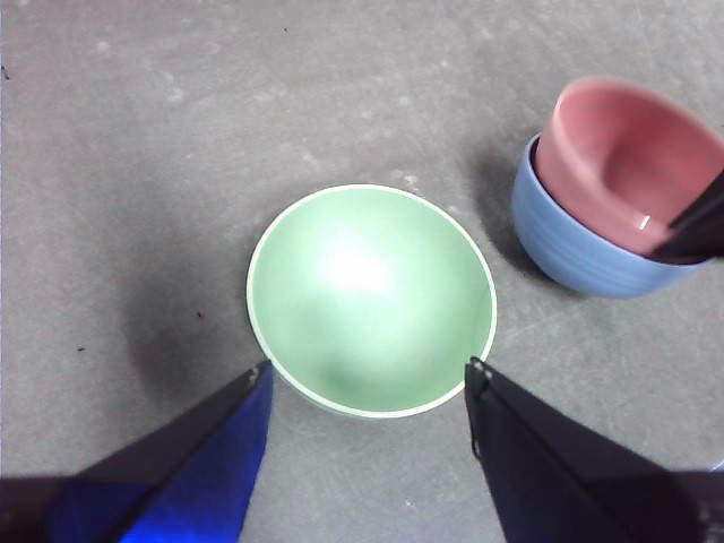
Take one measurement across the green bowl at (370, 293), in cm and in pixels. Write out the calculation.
Actual size: about 14.7 cm
Edges: (247, 300), (496, 300)
Size in the image = 496 - 247 = 249 px
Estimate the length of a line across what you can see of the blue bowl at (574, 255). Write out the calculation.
Actual size: about 11.3 cm
Edges: (515, 185), (657, 290)
Size in the image = sqrt((657 - 515)^2 + (290 - 185)^2) = 177 px
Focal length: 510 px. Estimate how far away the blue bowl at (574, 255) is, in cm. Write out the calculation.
Distance from the camera = focal length * actual size / size in the image = 510 * 11.3 / 177 = 32.6 cm
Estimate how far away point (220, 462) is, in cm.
9.6
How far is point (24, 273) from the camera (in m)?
0.35
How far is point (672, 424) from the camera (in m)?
0.38
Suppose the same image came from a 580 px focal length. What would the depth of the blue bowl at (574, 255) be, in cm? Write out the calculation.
Distance from the camera = focal length * actual size / size in the image = 580 * 11.3 / 177 = 37.0 cm
